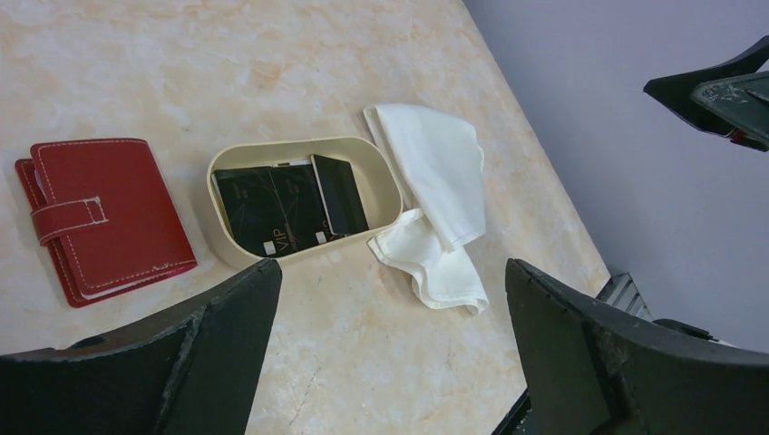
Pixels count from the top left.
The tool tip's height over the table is 20.5 centimetres.
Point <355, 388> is 0.0 centimetres above the table.
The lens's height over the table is 31.8 centimetres.
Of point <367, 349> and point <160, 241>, point <367, 349> is lower.
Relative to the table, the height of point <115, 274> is 2.2 centimetres.
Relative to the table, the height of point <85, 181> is 2.5 centimetres.
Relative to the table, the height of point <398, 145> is 3.2 centimetres.
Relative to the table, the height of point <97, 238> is 2.4 centimetres.
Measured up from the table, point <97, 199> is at 2.7 centimetres.
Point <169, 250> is 2.1 centimetres above the table.
